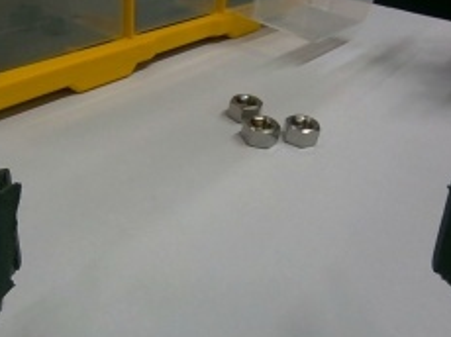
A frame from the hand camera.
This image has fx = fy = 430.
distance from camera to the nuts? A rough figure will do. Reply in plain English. From the lens, the nuts is about 27 centimeters away.
